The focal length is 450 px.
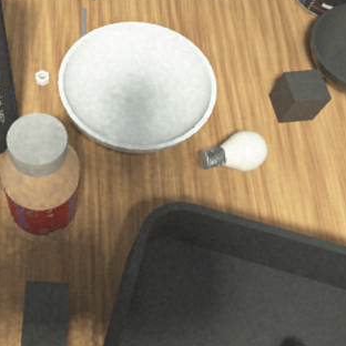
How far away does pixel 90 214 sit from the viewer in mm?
302

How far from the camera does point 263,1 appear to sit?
43.0 centimetres

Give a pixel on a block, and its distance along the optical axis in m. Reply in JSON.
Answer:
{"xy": [43, 332], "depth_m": 0.236}

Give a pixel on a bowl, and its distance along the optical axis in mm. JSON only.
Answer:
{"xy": [137, 86], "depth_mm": 356}

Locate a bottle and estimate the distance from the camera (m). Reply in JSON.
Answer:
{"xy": [40, 177], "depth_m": 0.218}

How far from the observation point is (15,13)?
0.37 meters

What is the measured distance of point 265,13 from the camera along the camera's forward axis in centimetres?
42.4

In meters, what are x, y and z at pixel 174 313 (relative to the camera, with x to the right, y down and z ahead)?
(0.000, 0.088, 0.282)

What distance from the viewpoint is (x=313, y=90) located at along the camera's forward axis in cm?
35.7

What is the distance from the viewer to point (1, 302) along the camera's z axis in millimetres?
261

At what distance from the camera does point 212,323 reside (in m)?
0.28

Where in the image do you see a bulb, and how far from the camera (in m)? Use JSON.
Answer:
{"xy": [236, 152], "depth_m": 0.323}

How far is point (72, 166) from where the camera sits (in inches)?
9.21
